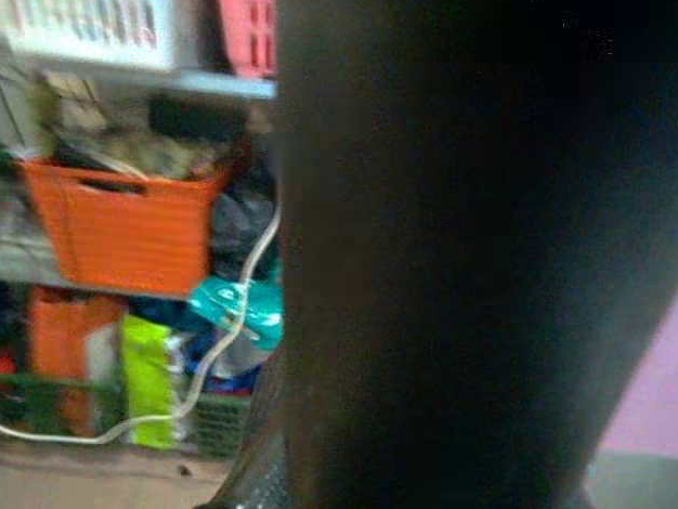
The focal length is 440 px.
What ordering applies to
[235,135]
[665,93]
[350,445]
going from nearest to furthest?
[665,93] < [350,445] < [235,135]

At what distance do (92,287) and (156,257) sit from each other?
5.63 inches

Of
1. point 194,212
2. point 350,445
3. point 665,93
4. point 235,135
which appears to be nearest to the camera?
point 665,93

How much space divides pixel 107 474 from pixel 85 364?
29.3 cm

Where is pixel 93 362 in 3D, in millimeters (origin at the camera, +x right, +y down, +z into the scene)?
(-470, 206, 834)

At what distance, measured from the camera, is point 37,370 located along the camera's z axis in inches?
32.87

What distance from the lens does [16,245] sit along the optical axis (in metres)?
0.85

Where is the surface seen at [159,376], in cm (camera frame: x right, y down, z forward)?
(-35.1, 23.9, 85.5)

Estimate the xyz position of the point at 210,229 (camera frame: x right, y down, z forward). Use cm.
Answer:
(-20.7, -4.1, 70.5)

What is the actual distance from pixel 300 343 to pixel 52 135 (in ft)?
2.82

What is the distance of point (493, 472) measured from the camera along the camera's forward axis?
0.205ft

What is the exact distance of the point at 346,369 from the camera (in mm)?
61

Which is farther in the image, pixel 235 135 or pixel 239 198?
pixel 235 135

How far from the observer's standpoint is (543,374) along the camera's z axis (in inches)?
2.26

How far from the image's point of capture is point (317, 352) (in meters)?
0.06

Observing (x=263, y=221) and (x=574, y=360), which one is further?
(x=263, y=221)

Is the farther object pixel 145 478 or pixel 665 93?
pixel 145 478

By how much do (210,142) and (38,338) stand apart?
1.588ft

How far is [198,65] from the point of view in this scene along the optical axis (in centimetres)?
63.0

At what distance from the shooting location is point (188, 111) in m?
0.89

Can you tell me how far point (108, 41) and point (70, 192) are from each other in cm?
23.4

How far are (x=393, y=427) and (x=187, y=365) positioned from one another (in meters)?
0.85

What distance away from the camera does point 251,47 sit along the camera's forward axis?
57.9 cm
